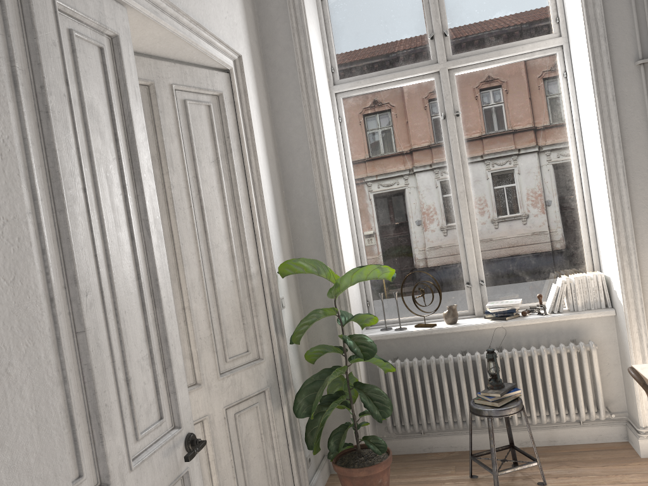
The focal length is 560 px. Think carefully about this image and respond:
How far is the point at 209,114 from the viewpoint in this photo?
10.7ft

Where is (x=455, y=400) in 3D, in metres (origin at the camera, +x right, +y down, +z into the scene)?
(0.94, 1.09, 4.00)

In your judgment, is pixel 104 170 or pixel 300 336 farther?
pixel 300 336

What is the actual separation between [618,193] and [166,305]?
114 inches

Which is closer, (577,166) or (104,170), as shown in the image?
(104,170)

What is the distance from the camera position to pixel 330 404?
356cm

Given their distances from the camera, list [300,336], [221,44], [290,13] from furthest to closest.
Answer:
[290,13] > [300,336] > [221,44]

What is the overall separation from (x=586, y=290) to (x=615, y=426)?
3.19 ft

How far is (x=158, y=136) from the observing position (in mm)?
2926

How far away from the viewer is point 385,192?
444 cm

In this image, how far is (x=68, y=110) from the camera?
1.87 meters

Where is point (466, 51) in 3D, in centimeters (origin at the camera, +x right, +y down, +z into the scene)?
(108, -148, 424)

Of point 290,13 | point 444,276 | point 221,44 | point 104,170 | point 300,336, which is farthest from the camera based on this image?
point 444,276

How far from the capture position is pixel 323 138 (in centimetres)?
400

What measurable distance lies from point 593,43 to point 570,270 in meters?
1.59

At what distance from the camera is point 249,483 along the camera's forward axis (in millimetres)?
3185

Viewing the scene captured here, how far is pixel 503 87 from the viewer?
420 centimetres

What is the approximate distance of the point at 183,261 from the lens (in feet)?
9.68

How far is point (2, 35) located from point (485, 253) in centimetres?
350

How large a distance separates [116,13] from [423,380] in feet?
10.5

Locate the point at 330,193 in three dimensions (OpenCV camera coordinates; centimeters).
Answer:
(4, -39, 401)

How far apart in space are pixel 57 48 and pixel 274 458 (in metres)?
2.52
